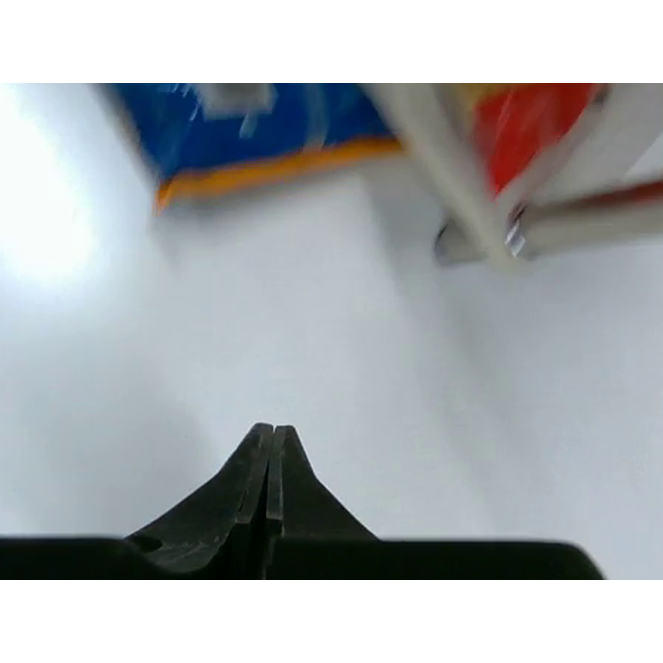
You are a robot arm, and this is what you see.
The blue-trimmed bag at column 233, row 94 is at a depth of 0.258m.
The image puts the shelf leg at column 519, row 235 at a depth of 0.306m.
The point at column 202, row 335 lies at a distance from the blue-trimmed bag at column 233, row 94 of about 0.120m.
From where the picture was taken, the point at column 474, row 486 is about 0.383m away.
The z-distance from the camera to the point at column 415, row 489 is 0.364m.
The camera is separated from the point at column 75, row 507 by 0.280m.
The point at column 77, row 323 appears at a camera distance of 0.279m.
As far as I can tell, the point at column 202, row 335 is 0.305m from the camera.
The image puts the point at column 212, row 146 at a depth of 0.255m.
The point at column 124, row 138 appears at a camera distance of 0.287m.
